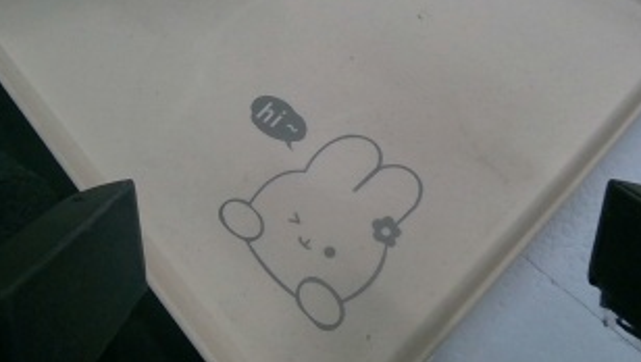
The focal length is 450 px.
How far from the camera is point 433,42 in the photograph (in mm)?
223

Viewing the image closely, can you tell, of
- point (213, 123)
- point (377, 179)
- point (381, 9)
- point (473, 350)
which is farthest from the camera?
point (381, 9)

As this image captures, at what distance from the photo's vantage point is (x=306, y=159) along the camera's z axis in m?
0.198

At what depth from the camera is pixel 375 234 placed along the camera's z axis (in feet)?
0.591

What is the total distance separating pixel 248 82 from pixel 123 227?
0.150 meters

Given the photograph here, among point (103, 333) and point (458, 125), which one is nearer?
point (103, 333)

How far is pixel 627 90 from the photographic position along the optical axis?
0.200m

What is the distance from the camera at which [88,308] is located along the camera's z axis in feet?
0.233

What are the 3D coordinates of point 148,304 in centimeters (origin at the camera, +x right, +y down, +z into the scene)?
(-6.6, 4.8, 17.6)

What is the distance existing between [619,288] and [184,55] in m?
0.212

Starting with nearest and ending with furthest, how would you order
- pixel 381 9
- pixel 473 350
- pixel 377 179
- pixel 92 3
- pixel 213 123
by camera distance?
1. pixel 473 350
2. pixel 377 179
3. pixel 213 123
4. pixel 381 9
5. pixel 92 3

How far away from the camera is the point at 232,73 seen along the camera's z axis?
22.4 centimetres

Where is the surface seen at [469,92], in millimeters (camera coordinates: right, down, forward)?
(69, -41, 207)

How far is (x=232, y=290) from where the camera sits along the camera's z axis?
0.573 feet

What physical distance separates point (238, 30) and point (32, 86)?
0.109 metres

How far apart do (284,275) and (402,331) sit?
0.048 meters

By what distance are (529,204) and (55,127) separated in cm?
21.7

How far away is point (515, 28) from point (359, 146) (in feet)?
0.339

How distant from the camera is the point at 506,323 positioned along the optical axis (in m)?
0.162

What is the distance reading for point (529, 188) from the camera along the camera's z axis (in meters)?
0.183

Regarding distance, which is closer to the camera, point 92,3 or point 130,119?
point 130,119

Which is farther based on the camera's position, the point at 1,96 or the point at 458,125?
the point at 1,96

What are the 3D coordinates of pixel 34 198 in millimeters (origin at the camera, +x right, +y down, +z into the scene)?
(-133, 8, 211)
